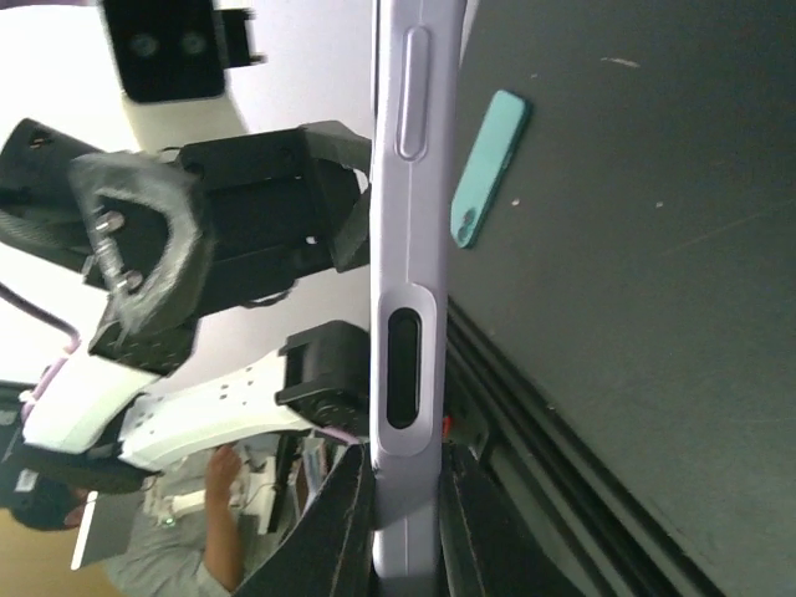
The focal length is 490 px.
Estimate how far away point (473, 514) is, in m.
0.064
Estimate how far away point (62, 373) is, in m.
0.378
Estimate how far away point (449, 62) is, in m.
0.066
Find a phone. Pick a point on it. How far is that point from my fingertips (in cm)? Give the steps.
Where the fingertips would meet: at (407, 469), depth ≈ 9.6 cm
Phone: at (501, 127), depth ≈ 44.6 cm
Forward = object depth - fingertip depth = 44.6 - 9.6 = 35.0 cm
Right of the fingertips ≈ 9.7 cm
Down from the fingertips ≈ -19.2 cm
Distance = √(forward² + right² + down²) = √(35.0² + 9.7² + (-19.2)²) = 41.1 cm
